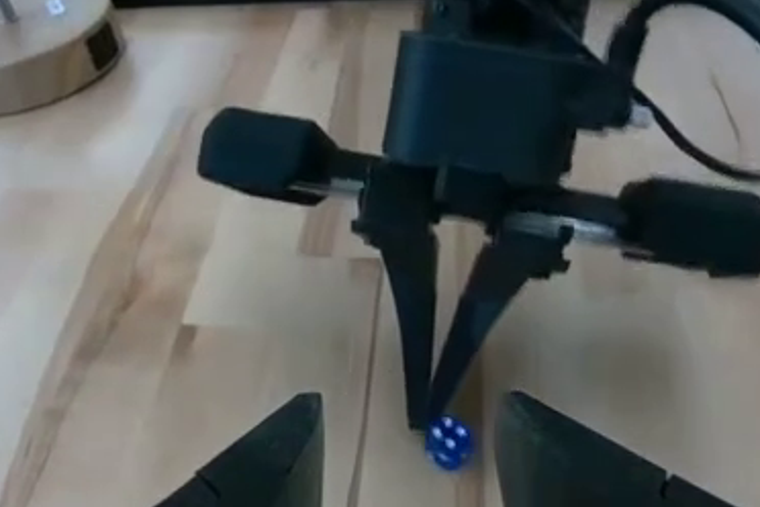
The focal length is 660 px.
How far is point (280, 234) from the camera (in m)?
0.329
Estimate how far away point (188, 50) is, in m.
0.469
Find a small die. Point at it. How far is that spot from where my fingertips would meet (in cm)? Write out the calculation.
Where the fingertips would meet: pixel (414, 415), depth ≈ 11.0 cm
Small die: pixel (450, 438), depth ≈ 23.6 cm
Ahead = object depth - fingertip depth = 23.6 - 11.0 = 12.6 cm
Right of the fingertips ≈ 2.5 cm
Down from the fingertips ≈ 3.0 cm
Distance = √(ahead² + right² + down²) = √(12.6² + 2.5² + 3.0²) = 13.2 cm
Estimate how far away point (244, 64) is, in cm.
44.9
